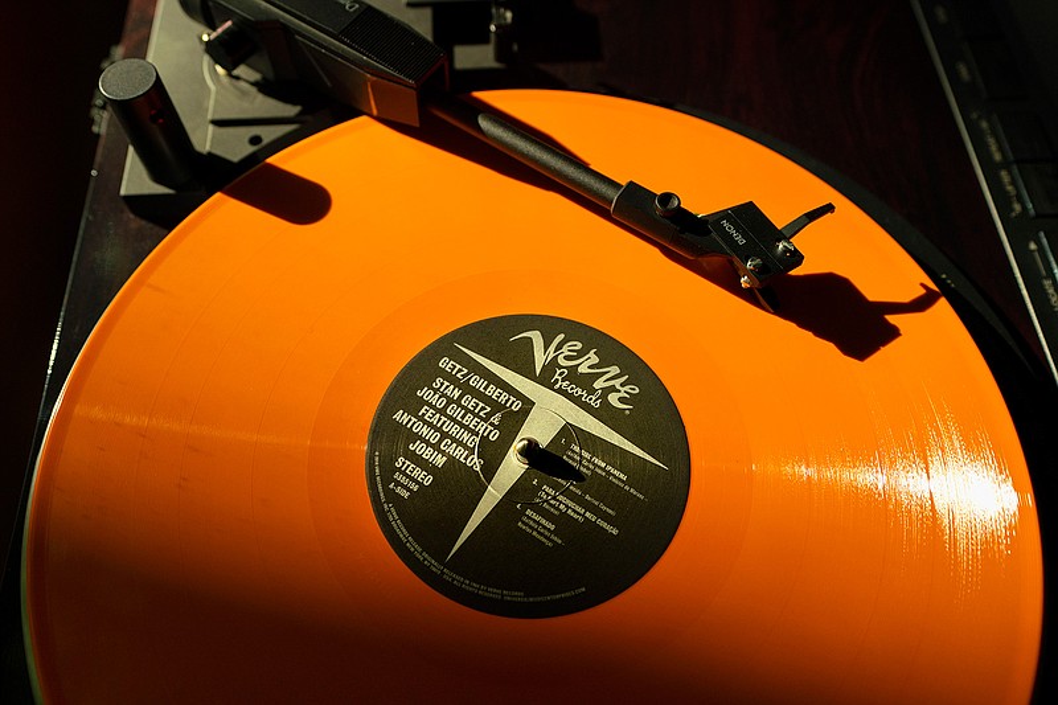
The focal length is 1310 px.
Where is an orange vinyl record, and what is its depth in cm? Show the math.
Location: (524, 449)
Edge pixels: (48, 433), (1024, 464)
Size in pixels = sqrt((1024 - 48)**2 + (464 - 433)**2) = 976 px
Physical size ~ 30.1 cm
Depth = focal length * physical size / size in pixels = 1310 * 30.1 / 976 = 40.4 cm
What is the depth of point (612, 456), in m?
0.412
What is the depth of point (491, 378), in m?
0.423
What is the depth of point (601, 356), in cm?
42.6
